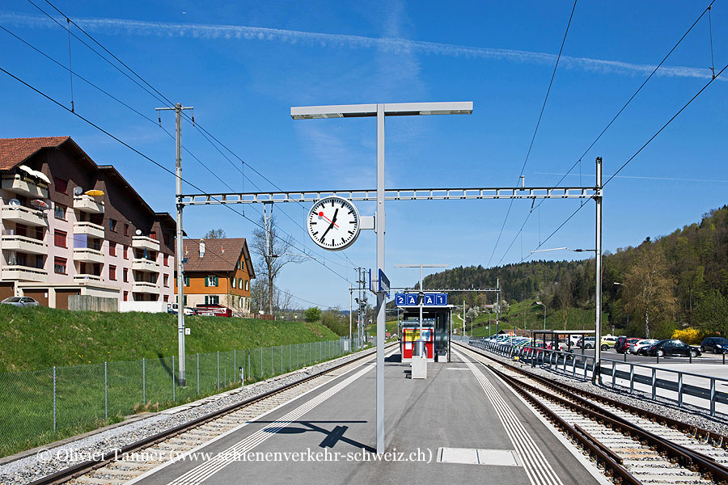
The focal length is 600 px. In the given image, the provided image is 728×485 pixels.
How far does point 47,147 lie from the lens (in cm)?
4225

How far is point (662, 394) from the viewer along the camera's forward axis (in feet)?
75.6

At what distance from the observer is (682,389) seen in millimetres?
17969

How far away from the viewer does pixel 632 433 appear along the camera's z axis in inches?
530

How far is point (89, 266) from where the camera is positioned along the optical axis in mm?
49250

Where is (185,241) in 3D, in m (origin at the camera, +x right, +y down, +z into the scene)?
(-23.26, -0.16, 78.06)

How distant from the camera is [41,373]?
18969 mm

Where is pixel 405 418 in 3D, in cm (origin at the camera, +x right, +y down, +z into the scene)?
(108, 455, 1549)

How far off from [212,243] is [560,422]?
62.9 m

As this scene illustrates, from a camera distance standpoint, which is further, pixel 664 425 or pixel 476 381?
pixel 476 381

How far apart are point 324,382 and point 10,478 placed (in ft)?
58.6

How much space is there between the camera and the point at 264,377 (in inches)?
1184

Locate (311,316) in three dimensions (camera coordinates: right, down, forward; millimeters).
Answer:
(-6765, 9450, 76438)

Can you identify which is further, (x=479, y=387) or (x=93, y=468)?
(x=479, y=387)

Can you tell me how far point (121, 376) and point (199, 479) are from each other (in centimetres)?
1252

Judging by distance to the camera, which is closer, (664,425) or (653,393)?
(664,425)

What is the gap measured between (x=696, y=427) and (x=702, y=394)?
160 inches

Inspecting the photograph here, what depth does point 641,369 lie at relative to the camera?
116 feet

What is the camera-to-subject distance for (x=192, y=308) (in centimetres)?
5800

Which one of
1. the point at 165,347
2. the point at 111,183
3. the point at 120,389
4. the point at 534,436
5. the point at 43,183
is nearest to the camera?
the point at 534,436

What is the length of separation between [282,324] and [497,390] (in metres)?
37.0

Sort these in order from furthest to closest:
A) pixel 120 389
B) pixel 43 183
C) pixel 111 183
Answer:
pixel 111 183, pixel 43 183, pixel 120 389

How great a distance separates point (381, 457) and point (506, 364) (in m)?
32.5
